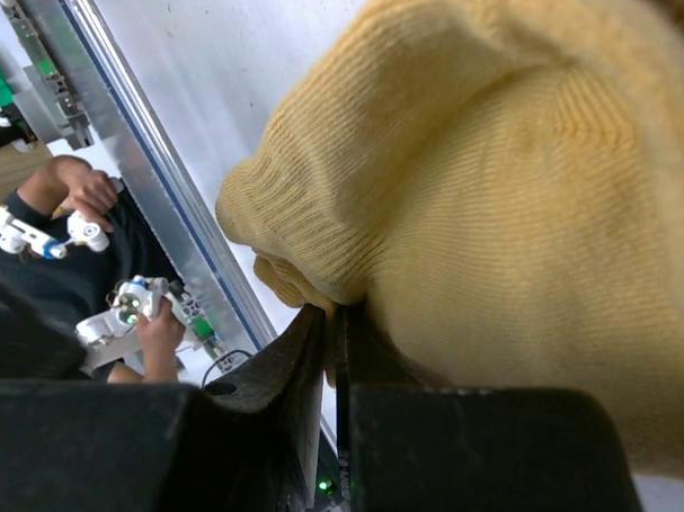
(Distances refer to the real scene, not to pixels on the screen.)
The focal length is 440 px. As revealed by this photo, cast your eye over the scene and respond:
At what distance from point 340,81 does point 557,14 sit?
1.26 inches

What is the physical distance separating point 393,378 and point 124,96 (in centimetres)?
31.1

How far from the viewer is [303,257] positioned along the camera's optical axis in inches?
4.25

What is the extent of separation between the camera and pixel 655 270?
55mm

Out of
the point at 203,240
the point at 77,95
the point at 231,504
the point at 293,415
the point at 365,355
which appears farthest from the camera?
the point at 77,95

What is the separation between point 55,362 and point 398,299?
0.069 metres

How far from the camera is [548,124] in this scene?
0.060m

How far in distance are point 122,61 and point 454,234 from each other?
269 millimetres

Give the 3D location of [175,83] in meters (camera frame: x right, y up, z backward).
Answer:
(-0.075, 0.078, -0.199)

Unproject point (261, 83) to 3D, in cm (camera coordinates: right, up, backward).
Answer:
(-2.3, 4.9, -12.4)

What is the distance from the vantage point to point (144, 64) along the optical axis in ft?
0.753

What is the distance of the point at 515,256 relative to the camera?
70mm

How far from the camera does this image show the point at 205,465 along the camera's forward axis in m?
0.040

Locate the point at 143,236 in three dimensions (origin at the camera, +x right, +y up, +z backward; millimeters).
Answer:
(-545, 53, -1222)

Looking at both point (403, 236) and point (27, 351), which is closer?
point (27, 351)

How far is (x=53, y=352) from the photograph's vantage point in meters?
0.075

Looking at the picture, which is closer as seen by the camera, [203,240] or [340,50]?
[340,50]

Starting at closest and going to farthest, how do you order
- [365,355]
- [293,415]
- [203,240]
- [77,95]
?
[293,415] → [365,355] → [203,240] → [77,95]

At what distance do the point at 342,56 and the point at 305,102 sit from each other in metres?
0.012

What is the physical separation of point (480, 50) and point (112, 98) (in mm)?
348

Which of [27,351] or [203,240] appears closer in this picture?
[27,351]

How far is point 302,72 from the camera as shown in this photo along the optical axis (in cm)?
10.3

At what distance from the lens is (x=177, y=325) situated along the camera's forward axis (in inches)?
38.12
